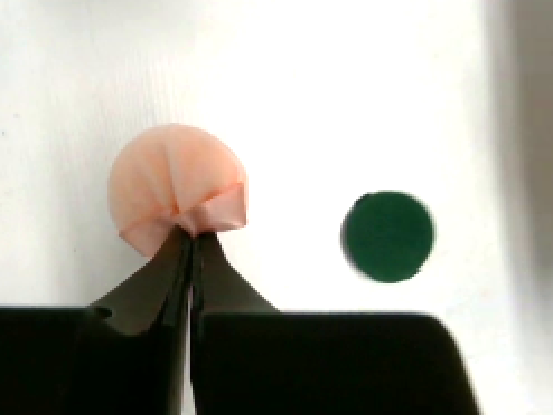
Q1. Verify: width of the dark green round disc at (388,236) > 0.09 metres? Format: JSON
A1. {"result": false}

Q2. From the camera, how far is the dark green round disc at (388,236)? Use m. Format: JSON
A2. {"result_m": 0.251}

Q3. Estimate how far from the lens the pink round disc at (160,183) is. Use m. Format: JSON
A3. {"result_m": 0.143}

